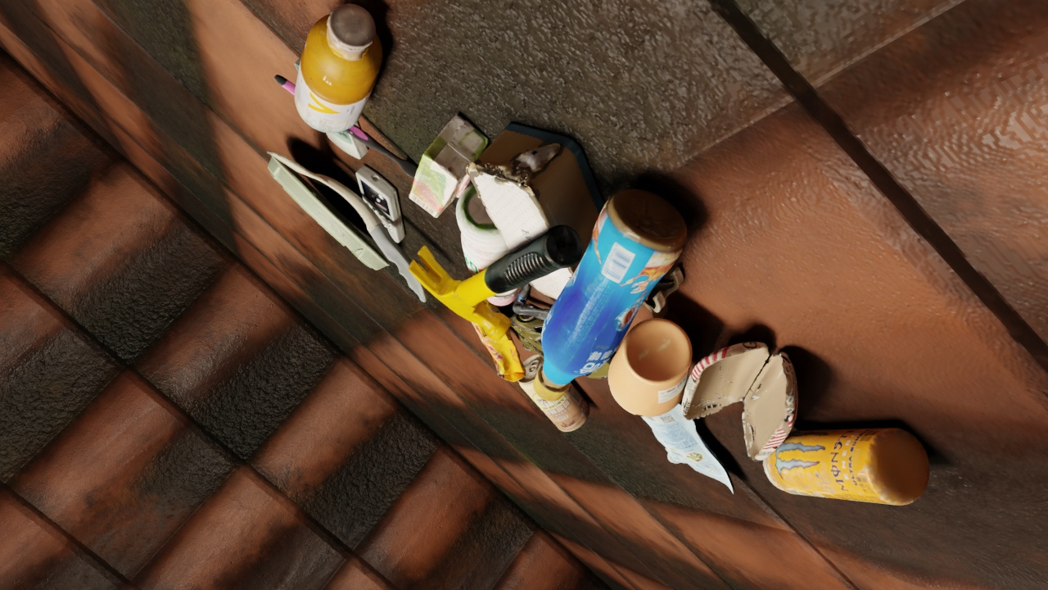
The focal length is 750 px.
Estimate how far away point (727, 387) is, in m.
0.617
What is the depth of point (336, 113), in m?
0.833
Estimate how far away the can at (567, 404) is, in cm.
108.1
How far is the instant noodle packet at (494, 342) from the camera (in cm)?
101.6
